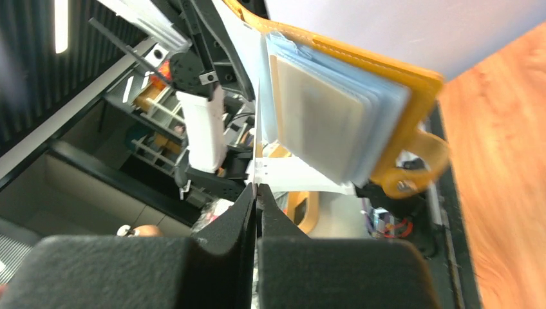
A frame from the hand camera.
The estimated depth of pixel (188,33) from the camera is 0.33 m.
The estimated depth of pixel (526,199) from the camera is 0.35 m.
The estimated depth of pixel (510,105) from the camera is 0.44 m.
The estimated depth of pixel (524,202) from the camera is 0.35 m.
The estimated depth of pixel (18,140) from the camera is 3.22 m.
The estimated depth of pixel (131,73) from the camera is 4.44 m.
